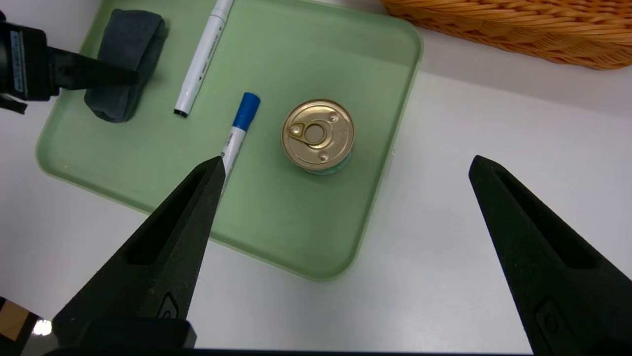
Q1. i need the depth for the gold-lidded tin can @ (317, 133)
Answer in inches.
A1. About 11.4 inches.

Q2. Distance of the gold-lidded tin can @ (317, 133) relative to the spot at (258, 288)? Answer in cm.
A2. About 15.6 centimeters.

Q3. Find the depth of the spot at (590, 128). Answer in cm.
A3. About 28.6 centimeters.

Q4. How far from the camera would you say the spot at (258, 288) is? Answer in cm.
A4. About 30.7 centimeters.

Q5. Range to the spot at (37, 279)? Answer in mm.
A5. About 348 millimeters.

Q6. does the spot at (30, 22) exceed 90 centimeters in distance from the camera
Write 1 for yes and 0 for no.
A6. 0

